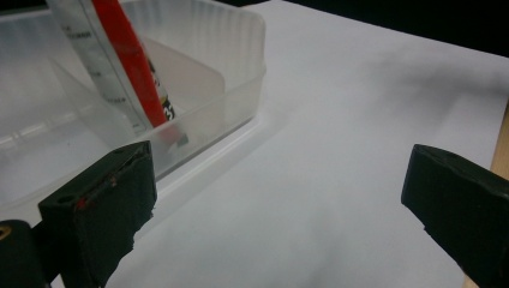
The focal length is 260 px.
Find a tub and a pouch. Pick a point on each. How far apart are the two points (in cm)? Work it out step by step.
Tub: pixel (240, 72), depth ~ 26.8 cm
Pouch: pixel (120, 66), depth ~ 14.8 cm
Difference in the image plane ~ 6.9 cm
Depth difference = 26.8 - 14.8 = 12.0 cm
Distance = sqrt(difference in the image plane**2 + depth difference**2) = sqrt(6.9**2 + 12.0**2) = 13.8 cm
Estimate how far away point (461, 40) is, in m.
0.565
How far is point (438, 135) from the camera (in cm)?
26.9
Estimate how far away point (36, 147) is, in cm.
22.5
